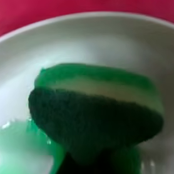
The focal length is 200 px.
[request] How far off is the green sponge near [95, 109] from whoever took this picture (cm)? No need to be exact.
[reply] From the viewpoint of this photo, the green sponge near [95, 109] is 8 centimetres away.
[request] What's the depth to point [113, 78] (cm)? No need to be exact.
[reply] The z-distance from the camera to point [113, 78] is 10 centimetres.
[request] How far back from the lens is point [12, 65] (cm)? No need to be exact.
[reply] The range from the camera to point [12, 65] is 9 centimetres.
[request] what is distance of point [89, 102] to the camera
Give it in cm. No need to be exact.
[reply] Relative to the camera, point [89, 102] sits at a depth of 8 centimetres.
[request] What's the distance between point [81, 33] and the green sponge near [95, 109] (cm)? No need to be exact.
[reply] The straight-line distance between point [81, 33] and the green sponge near [95, 109] is 3 centimetres.
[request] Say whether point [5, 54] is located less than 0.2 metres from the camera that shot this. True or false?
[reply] True
